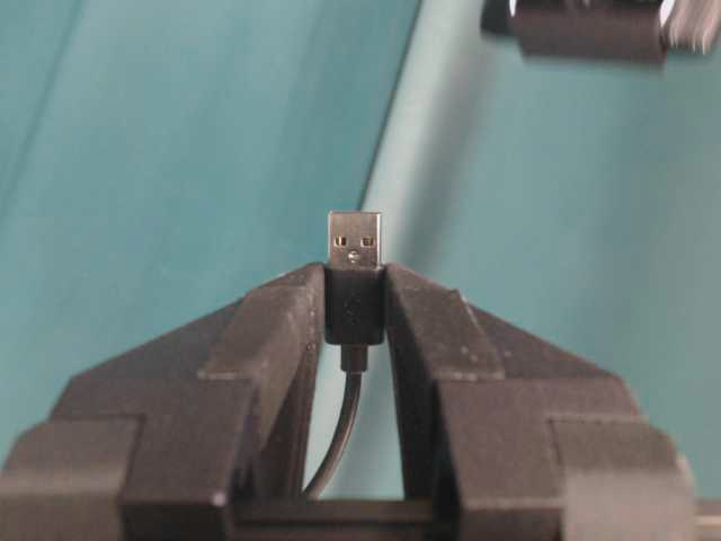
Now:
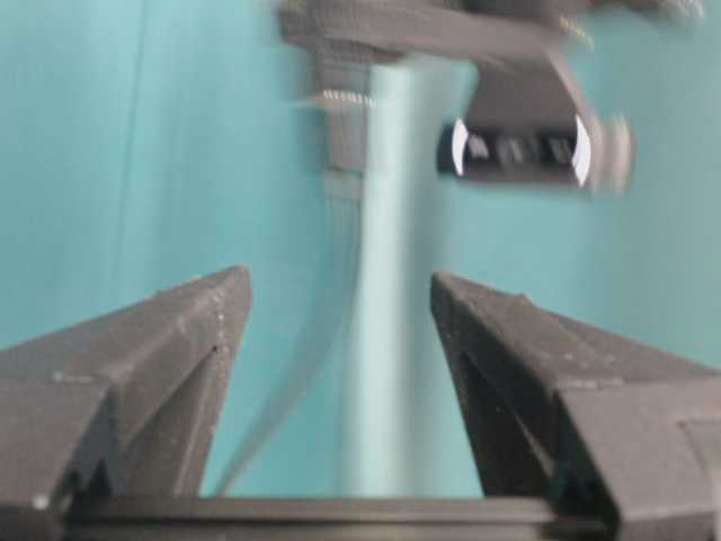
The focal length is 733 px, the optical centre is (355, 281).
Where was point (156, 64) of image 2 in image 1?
out of view
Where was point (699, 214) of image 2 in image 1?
out of view
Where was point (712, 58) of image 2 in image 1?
out of view
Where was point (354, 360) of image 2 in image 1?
hidden
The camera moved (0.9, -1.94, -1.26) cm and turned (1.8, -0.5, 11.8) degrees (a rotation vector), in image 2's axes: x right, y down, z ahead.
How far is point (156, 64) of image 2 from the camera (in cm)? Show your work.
In image 1: out of view, so can't triangulate
Depth ≈ 37.7 cm
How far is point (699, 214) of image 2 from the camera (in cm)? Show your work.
In image 1: out of view, so can't triangulate
Depth ≈ 55.0 cm
